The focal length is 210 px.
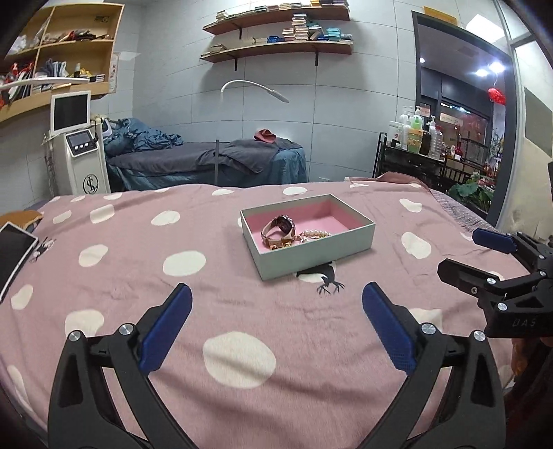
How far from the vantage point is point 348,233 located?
0.31 m

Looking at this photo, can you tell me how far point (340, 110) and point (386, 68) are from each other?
1.600 feet

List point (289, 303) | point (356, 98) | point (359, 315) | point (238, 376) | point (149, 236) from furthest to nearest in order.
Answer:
point (356, 98) → point (149, 236) → point (289, 303) → point (359, 315) → point (238, 376)

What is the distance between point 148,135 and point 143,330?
196.7 centimetres

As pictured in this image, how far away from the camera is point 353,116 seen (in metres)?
1.29

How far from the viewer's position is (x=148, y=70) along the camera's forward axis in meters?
1.72

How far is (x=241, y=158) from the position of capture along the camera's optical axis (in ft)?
3.18

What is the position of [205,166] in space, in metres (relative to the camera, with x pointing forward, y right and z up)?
(1.016, -0.357, 0.287)

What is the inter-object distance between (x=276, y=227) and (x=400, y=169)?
2.668ft

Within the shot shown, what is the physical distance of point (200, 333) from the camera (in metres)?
0.19

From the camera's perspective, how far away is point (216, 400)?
5.04 inches

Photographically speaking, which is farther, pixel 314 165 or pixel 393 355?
pixel 314 165

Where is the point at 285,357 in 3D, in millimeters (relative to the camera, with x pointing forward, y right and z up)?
(175, 9, -130)

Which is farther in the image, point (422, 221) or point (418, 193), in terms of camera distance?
point (418, 193)

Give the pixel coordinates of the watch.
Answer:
[281, 229]

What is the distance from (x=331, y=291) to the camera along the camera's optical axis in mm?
264

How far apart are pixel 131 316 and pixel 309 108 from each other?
157.4cm

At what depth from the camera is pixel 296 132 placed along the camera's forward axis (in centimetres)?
149.5
